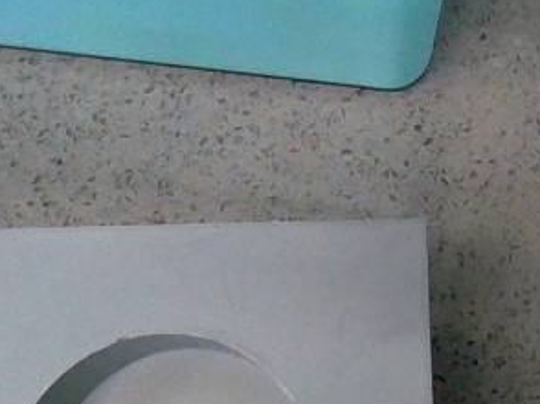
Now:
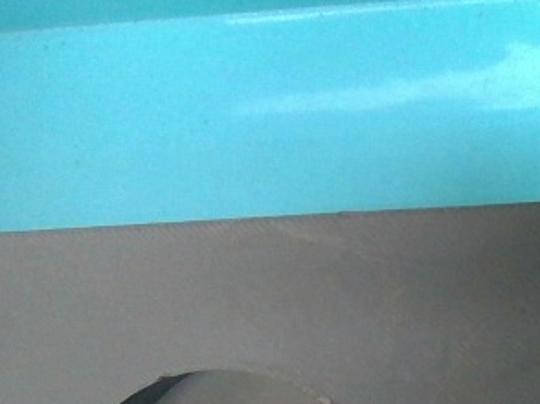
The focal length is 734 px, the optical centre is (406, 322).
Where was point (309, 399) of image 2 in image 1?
moved
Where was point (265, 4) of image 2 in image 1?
out of view
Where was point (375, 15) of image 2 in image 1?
out of view
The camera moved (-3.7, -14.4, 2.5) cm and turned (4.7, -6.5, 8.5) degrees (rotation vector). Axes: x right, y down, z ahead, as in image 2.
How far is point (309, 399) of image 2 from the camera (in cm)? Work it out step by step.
In image 1: it moved, so can't triangulate
Estimated depth ≈ 10.1 cm
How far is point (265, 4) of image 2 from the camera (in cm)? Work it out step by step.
In image 1: out of view, so can't triangulate
Estimated depth ≈ 25.9 cm
